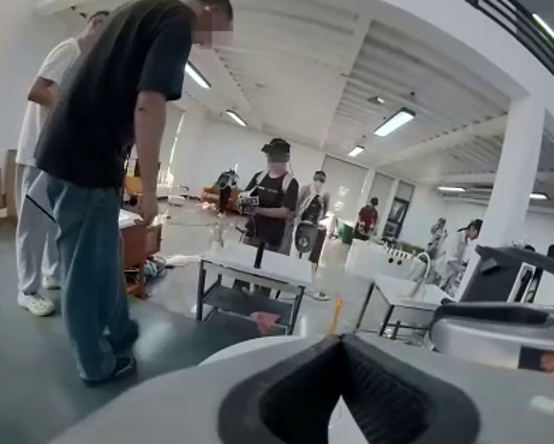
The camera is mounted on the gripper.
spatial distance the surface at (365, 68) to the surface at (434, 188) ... 3264 millimeters.
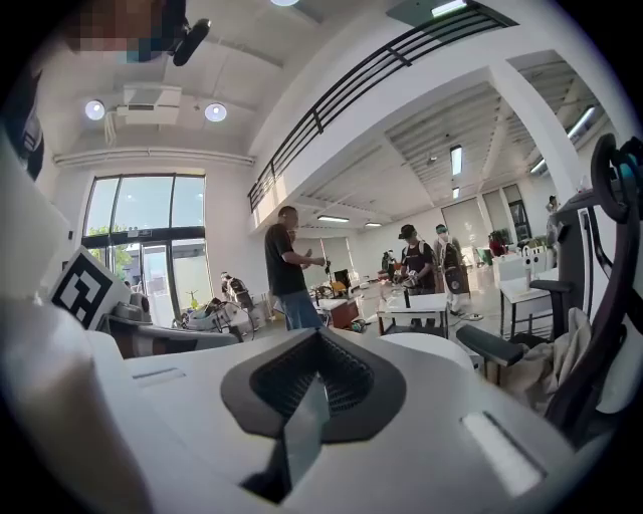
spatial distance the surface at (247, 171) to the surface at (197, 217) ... 2149 millimeters.
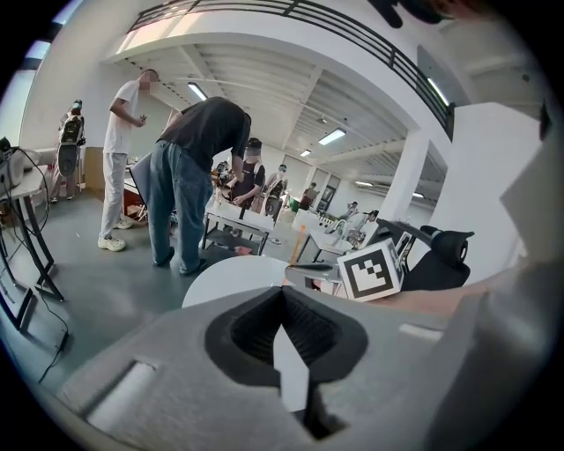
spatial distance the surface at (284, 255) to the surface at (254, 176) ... 1498 millimeters.
